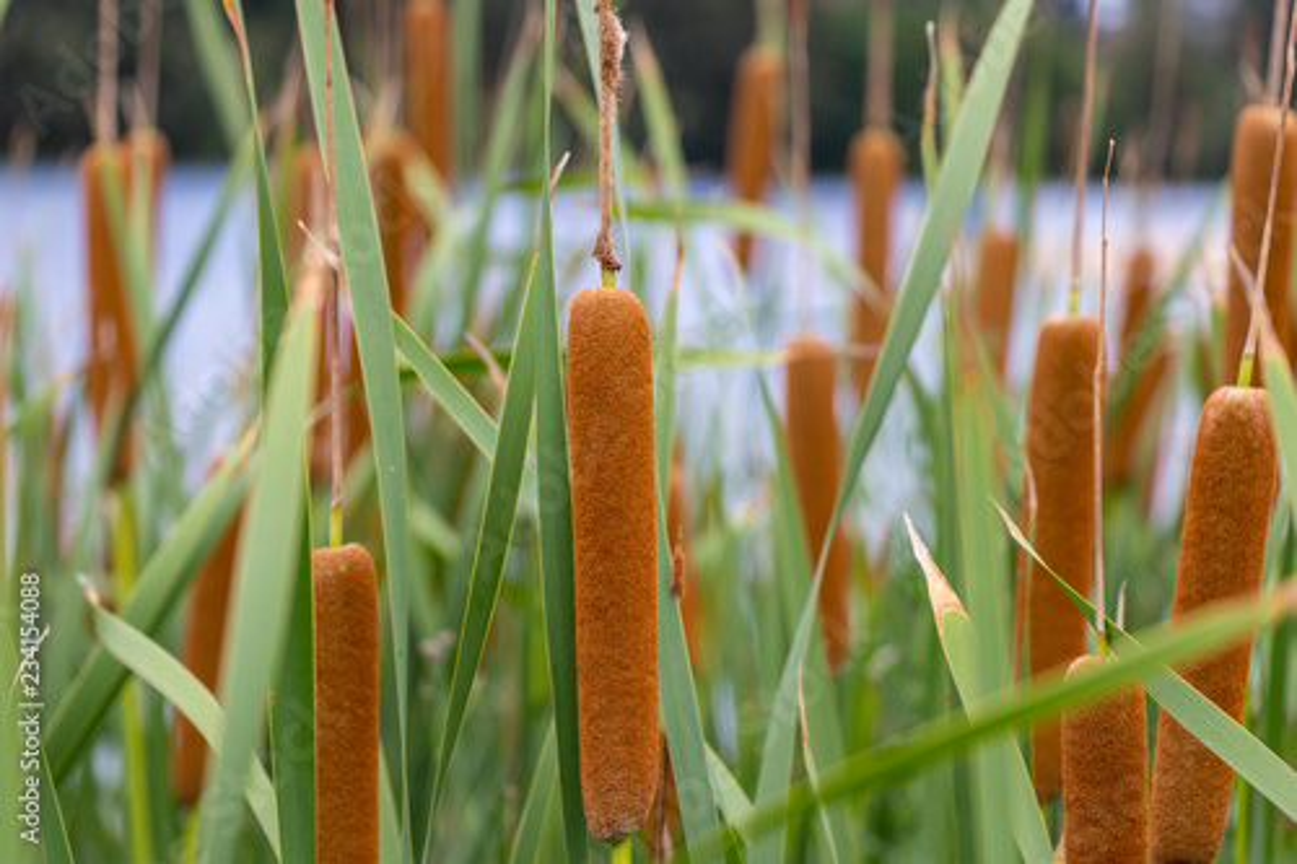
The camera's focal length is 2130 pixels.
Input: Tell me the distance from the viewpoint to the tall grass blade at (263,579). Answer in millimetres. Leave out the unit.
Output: 534
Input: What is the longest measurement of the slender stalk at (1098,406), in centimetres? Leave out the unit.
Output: 16.0
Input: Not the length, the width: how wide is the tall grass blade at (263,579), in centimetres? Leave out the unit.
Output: 1.5
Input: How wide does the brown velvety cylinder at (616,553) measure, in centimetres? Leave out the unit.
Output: 2.4
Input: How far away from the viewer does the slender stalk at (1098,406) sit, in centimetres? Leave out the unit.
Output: 66.0
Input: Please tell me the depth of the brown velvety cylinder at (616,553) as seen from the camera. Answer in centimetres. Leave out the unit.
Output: 64.9
